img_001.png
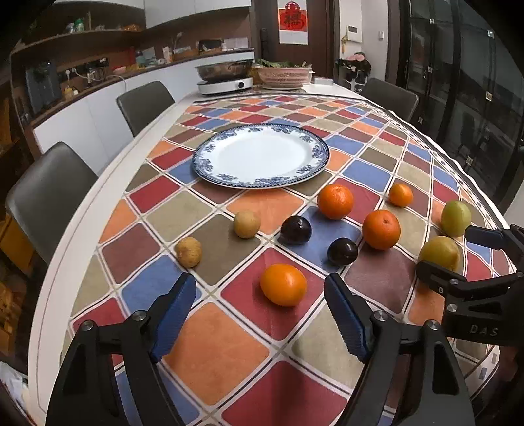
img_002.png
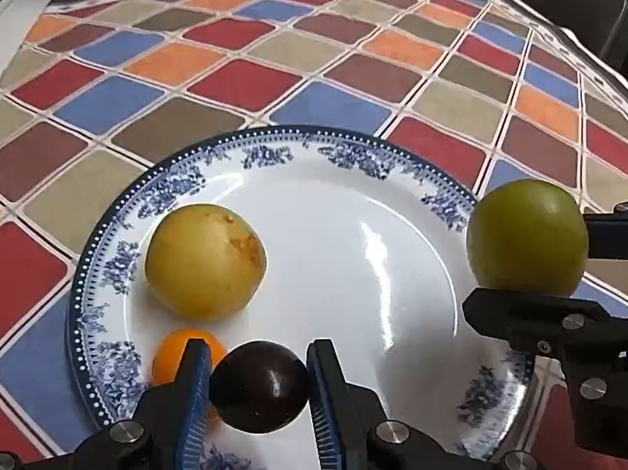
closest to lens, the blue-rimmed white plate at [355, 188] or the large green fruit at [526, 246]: large green fruit
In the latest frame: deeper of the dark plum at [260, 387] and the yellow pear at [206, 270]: yellow pear
